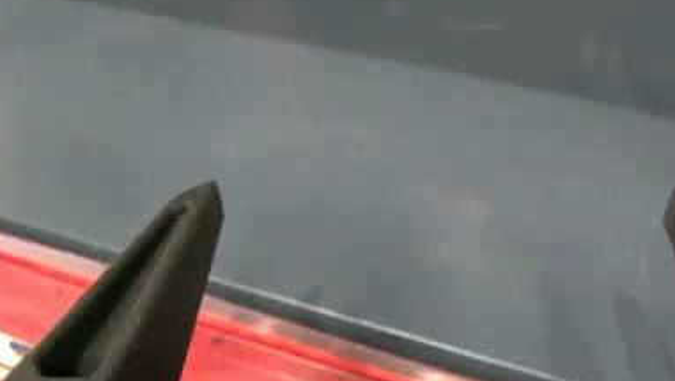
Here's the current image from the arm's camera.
point column 553, row 351 distance from lens	16.8 cm
distance camera to point column 11, row 93	27.1 cm
point column 530, row 348 distance from lens	17.0 cm
distance camera to point column 263, row 254	20.3 cm
point column 525, row 149 camera distance	22.0 cm
